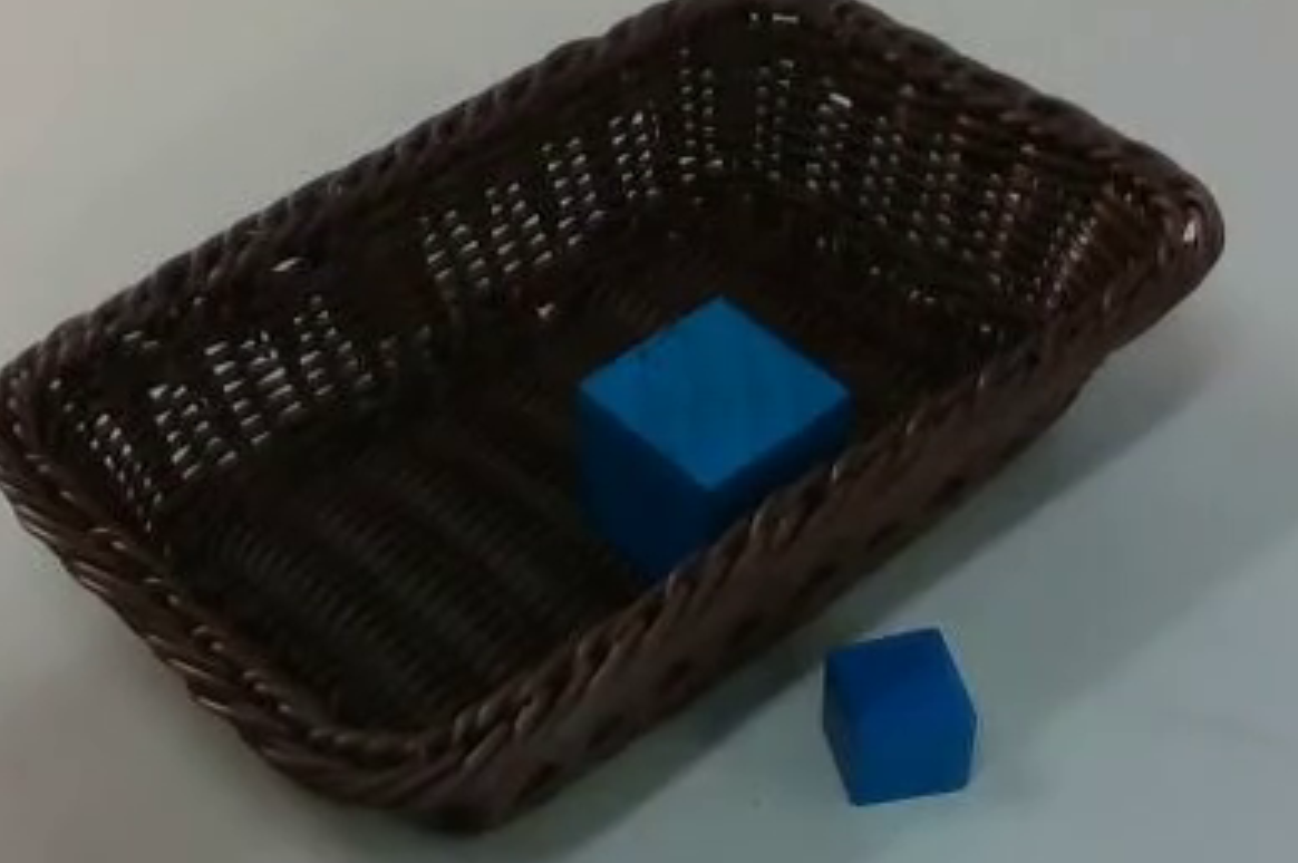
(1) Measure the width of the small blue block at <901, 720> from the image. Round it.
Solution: Around 4 cm, I'd say.
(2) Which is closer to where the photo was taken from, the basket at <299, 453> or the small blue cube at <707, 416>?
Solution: That would be the small blue cube.
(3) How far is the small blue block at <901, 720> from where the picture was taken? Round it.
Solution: About 48 cm from the camera.
